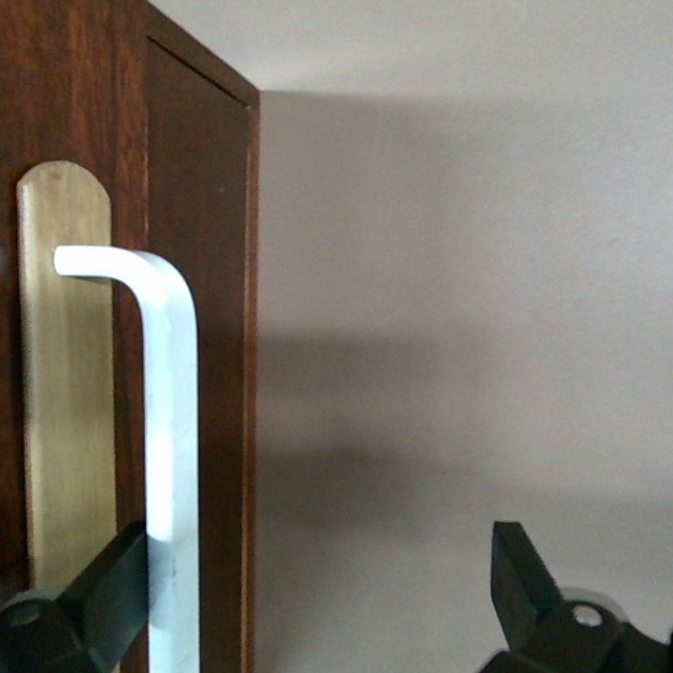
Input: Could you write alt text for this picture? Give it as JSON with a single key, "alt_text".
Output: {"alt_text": "Black gripper fingers near a white bent handle mounted on a gold-coloured plate on dark brown wood, with a pale wall behind."}
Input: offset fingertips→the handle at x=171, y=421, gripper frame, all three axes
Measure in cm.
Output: 3.5 left / 4.5 up / 2.9 back
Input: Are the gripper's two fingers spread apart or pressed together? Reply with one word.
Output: Apart
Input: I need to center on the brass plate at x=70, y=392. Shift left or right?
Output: left
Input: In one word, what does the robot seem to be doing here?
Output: Grasping
